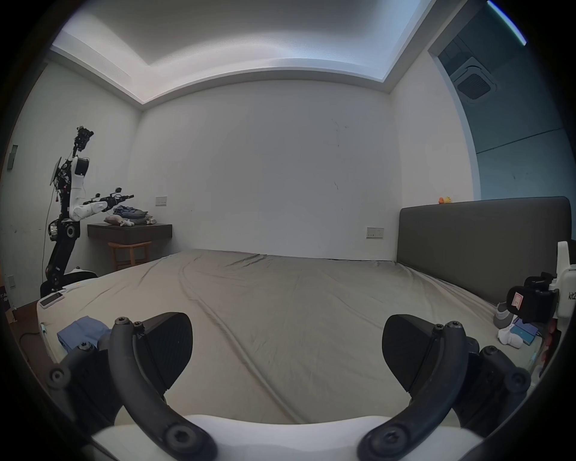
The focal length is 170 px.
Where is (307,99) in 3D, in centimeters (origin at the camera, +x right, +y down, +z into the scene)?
(18.6, -130.8, 136.1)

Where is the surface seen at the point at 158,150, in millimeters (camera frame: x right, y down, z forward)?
(-1495, -930, 1446)

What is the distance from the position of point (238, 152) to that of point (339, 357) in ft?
5.30

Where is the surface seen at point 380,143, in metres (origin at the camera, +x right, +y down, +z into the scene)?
(0.888, -0.845, 1.358)

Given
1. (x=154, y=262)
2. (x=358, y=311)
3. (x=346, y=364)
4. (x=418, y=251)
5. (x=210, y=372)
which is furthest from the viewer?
(x=418, y=251)

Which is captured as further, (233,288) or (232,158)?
(232,158)

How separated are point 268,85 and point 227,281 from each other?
188.0cm

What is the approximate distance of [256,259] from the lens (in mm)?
1303

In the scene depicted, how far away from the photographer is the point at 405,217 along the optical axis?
1257 millimetres

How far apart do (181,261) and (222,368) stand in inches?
38.59

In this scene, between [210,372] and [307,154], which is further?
[307,154]

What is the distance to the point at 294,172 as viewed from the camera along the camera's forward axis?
1.42 meters

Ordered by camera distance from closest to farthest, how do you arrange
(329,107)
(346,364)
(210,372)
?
1. (210,372)
2. (346,364)
3. (329,107)

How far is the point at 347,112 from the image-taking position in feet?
4.44

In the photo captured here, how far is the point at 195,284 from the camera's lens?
724mm

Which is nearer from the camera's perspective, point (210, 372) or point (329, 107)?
point (210, 372)

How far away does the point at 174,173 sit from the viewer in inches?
57.44

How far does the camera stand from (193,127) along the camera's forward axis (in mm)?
1415

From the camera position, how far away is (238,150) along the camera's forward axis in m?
1.42

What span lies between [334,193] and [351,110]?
0.90 m

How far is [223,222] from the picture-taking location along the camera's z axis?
147.5 cm

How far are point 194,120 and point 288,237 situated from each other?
160.4cm

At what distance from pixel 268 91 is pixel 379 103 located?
3.885 feet
